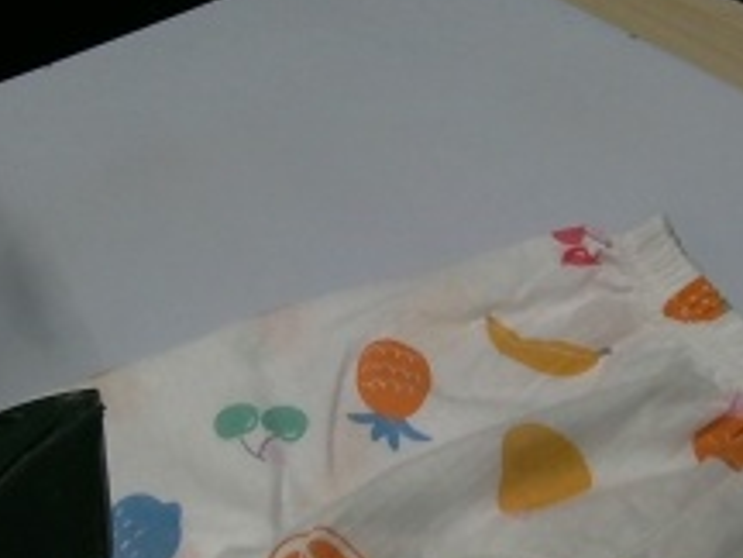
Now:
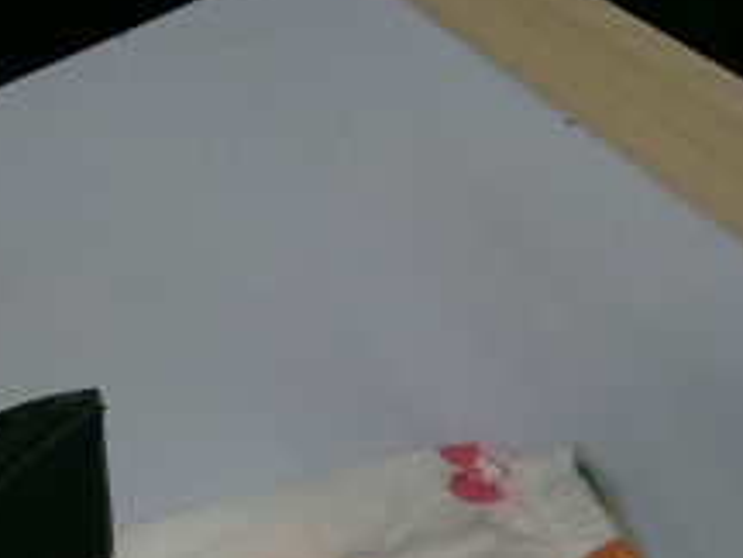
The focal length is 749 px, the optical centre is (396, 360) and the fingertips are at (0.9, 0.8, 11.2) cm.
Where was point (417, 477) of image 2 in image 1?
[536, 254]
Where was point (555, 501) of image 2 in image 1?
[649, 257]
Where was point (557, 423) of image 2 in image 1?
[645, 206]
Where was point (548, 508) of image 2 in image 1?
[643, 263]
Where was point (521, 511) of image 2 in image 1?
[621, 271]
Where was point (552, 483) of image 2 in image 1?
[646, 243]
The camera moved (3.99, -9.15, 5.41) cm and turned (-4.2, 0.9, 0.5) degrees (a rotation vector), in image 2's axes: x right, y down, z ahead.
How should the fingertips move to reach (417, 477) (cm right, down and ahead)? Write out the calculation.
Same point in image 1: (536, 254)
Lens distortion: small
Without the rotation = (536, 254) rotated by (4.2, -0.9, -0.5) degrees = (524, 197)
Shift in y = 197 - 477 = -280 px
Pixels from centre = 197 - 360 = -163 px
Depth = (focal length * move down - pixels from centre * move ahead) / shift = (749 * (-9.15) - (-163) * 5.41) / (-280) = (-6853.35 - (-881.83)) / (-280) = -5971.52 / (-280) = 21.3 cm
Right of the camera = (x - centre x) * depth / focal length = (417 - 396) * 21.3 / 749 = 0.6 cm
Down from the camera = (y - centre y) * depth / focal length = (477 - 360) * 21.3 / 749 = 3.3 cm
Offset = (right, down, depth) - fingertips = (0.6, 3.3, 21.3) - (0.9, 0.8, 11.2) = (-0.3, 2.5, 10.1) cm
Between the fingers? no
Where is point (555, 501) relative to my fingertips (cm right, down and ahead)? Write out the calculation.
Same point in image 1: (649, 257)
Lens distortion: small
Without the rotation = (649, 257) rotated by (4.2, -0.9, -0.5) degrees = (638, 199)
Shift in y = 199 - 501 = -302 px
Pixels from centre = 199 - 360 = -161 px
Depth = (focal length * move down - pixels from centre * move ahead) / shift = (749 * (-9.15) - (-161) * 5.41) / (-302) = (-6853.35 - (-871.01)) / (-302) = -5982.34 / (-302) = 19.8 cm
Right of the camera = (x - centre x) * depth / focal length = (555 - 396) * 19.8 / 749 = 4.2 cm
Down from the camera = (y - centre y) * depth / focal length = (501 - 360) * 19.8 / 749 = 3.7 cm
Offset = (right, down, depth) - fingertips = (4.2, 3.7, 19.8) - (0.9, 0.8, 11.2) = (3.3, 2.9, 8.6) cm
Between the fingers? no
